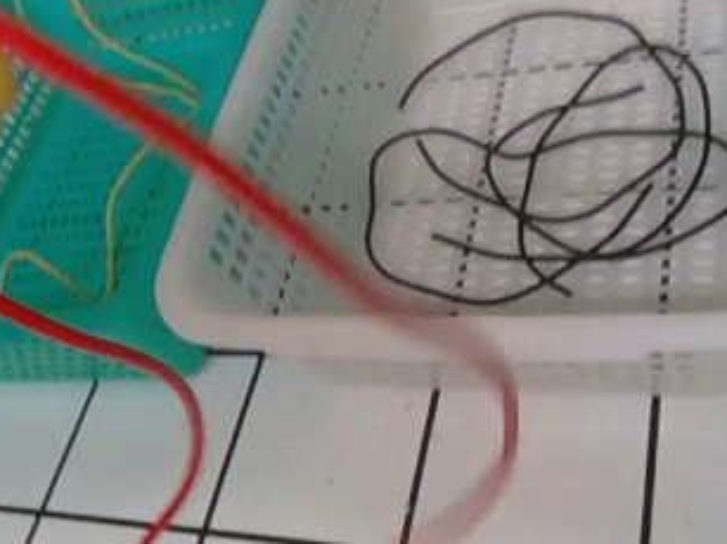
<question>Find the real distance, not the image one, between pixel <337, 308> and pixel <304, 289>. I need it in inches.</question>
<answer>about 1.0 in</answer>
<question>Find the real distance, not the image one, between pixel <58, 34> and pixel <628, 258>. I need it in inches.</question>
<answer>about 18.3 in</answer>
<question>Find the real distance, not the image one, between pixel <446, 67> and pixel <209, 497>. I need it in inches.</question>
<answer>about 11.6 in</answer>
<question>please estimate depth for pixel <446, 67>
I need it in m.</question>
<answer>about 0.576 m</answer>
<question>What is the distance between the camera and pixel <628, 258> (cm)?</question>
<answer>about 44.4 cm</answer>
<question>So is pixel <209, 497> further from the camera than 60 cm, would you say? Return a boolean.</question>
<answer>false</answer>
